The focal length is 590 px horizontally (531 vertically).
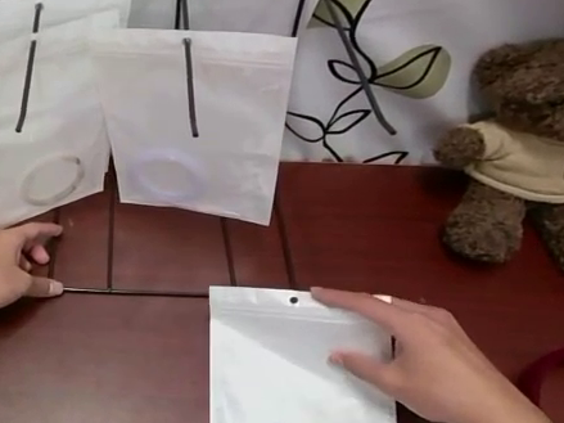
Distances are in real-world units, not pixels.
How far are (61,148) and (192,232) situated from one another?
0.20 meters

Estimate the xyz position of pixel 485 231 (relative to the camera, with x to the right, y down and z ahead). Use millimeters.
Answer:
(191, 22, 683)

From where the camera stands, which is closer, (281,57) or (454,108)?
(281,57)

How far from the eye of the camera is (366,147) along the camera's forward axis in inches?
31.22

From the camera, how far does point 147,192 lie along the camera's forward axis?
61.8cm

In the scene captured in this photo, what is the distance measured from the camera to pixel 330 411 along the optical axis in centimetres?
56.0

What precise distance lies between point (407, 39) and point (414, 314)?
1.030 feet

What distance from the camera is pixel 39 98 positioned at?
0.46 metres

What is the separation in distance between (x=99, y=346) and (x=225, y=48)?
0.33 m

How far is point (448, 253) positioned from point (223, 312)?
0.27m

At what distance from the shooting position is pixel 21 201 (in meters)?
0.54

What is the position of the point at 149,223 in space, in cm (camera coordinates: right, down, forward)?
(-14.6, 1.5, 66.5)

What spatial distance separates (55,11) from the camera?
44.4cm

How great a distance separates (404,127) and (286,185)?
0.15m

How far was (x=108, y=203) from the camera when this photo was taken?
666mm

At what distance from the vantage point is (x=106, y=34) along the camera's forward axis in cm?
45.3

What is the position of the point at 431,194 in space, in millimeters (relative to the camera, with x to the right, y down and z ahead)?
(170, -22, 808)

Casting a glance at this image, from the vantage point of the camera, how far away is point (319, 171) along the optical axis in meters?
0.78

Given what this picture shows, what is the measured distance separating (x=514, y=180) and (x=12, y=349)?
1.842 ft
